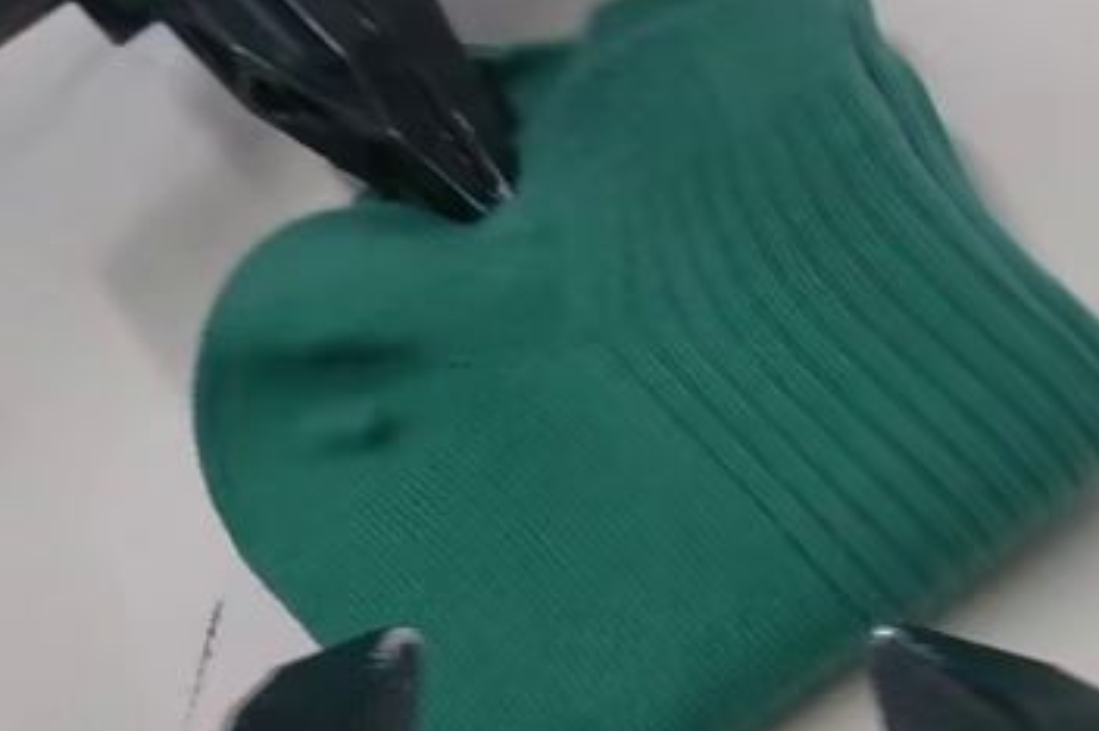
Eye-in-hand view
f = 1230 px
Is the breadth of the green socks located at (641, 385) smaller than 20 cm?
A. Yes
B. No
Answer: A.
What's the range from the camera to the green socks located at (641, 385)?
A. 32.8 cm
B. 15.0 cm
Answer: B.
